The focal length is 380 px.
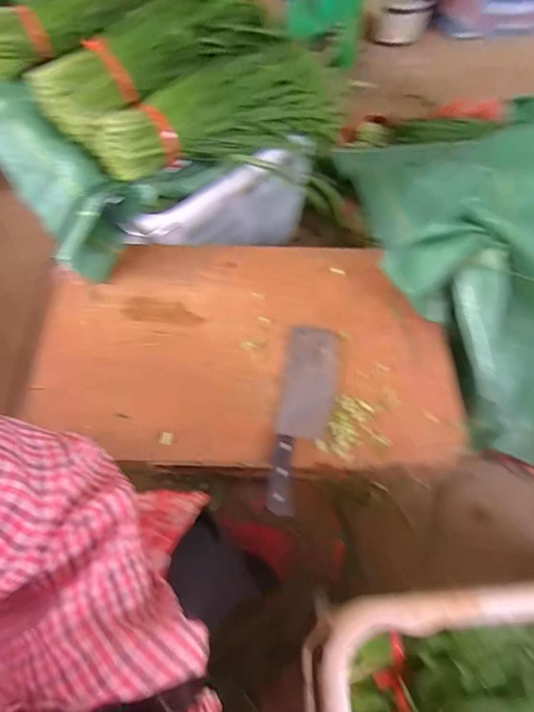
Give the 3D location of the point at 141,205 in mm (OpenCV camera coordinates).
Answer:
(-193, -233, 584)

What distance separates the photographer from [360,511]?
2.387 ft

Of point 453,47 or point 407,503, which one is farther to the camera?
point 453,47

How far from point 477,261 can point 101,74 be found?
607mm

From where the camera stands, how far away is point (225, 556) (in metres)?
0.541

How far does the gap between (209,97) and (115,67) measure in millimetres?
141

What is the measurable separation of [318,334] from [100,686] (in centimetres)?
45.8

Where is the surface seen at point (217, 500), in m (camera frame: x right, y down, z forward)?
(-0.095, 0.277, 0.728)

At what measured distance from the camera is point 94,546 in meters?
0.268

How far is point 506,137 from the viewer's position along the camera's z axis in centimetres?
102.6

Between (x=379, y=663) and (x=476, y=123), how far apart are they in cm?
126.6

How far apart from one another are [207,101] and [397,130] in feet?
2.389

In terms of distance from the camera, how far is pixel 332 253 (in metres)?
0.658

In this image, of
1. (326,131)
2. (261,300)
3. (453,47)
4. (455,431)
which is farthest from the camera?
(453,47)

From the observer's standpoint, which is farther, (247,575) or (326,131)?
(326,131)

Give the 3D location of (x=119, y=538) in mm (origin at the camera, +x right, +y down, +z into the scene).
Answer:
(-108, 134, 278)

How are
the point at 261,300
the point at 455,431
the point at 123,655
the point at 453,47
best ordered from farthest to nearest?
the point at 453,47 > the point at 261,300 > the point at 455,431 > the point at 123,655

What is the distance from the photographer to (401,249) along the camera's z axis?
574 mm

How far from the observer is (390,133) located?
1089 mm

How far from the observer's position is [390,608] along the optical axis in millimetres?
392

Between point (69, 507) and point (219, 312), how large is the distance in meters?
0.372

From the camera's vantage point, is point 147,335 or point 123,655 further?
point 147,335

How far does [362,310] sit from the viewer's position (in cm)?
61.3
